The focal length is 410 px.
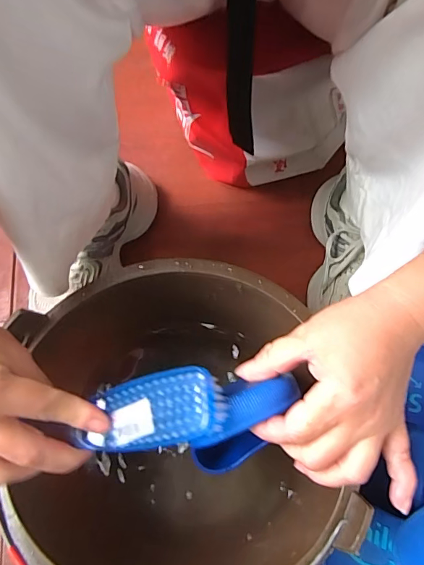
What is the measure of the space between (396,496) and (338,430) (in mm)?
62

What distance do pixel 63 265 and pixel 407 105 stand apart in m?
0.311

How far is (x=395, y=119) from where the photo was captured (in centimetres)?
28.6

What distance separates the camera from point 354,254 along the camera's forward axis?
1.583 feet

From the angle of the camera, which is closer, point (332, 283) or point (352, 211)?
point (352, 211)

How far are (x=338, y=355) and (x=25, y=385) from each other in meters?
0.174

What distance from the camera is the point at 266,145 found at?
0.584m

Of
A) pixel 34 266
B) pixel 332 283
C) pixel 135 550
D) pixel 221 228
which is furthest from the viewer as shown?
pixel 221 228

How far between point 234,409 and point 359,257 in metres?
0.310

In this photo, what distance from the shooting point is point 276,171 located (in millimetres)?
638

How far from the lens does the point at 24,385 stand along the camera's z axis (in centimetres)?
23.2

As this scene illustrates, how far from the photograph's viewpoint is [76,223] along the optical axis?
408 mm

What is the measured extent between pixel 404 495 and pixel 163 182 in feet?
1.776

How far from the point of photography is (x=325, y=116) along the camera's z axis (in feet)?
1.928

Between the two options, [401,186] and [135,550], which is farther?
[135,550]

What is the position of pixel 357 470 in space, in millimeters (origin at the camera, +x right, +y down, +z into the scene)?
(83, 107, 219)

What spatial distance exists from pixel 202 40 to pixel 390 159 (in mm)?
255

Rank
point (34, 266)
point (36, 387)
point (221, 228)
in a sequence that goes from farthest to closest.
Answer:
point (221, 228)
point (34, 266)
point (36, 387)

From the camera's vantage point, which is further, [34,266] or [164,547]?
[164,547]

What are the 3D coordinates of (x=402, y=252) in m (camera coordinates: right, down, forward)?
(0.150, -0.023, 0.319)

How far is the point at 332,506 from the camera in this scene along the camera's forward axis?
0.299 m

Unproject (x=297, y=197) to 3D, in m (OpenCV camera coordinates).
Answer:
(0.130, -0.125, 0.634)

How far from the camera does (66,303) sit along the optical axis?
363 mm
